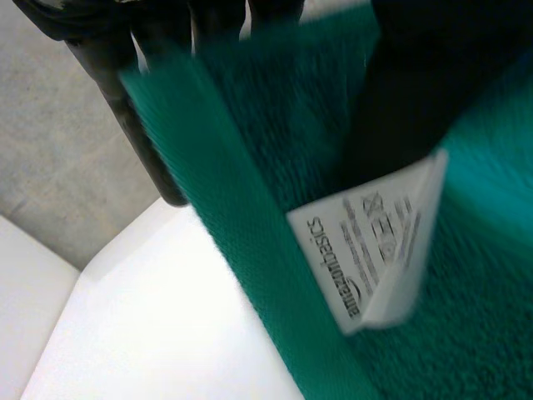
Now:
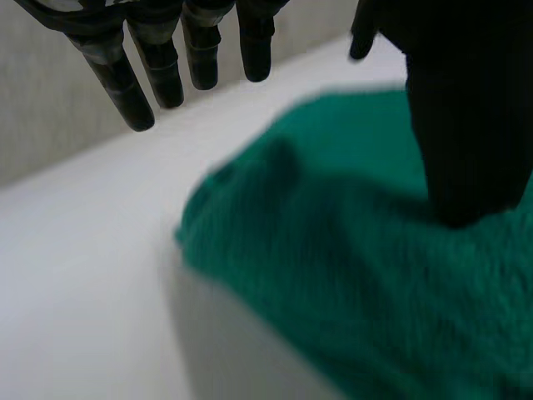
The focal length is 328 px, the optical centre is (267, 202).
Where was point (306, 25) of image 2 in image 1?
out of view
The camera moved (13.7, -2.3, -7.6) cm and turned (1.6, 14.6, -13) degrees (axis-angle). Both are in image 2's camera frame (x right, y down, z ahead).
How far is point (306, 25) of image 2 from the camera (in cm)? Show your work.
Match in image 1: out of view, so can't triangulate
Depth by eye ≈ 69.7 cm
